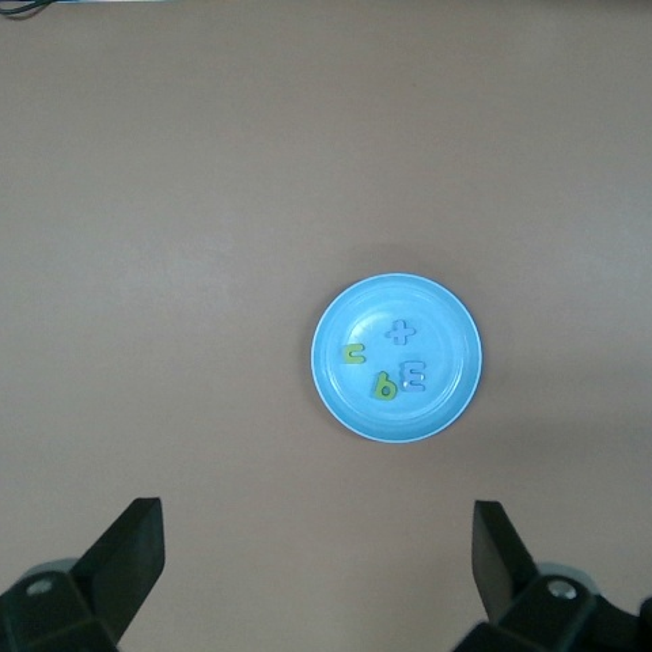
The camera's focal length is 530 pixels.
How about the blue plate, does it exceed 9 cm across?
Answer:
yes
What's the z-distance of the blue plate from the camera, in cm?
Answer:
approximately 62.7 cm
